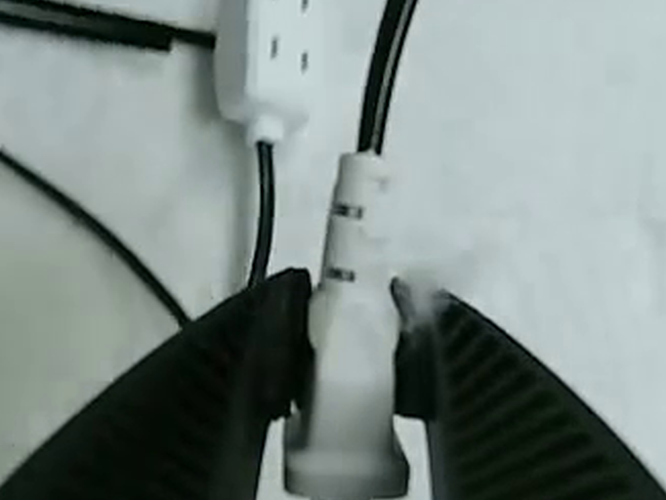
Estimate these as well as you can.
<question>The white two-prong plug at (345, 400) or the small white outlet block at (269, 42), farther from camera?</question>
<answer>The small white outlet block</answer>
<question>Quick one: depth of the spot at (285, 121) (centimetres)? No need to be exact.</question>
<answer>~28 cm</answer>
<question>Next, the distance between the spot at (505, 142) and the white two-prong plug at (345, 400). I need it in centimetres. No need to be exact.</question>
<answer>~19 cm</answer>
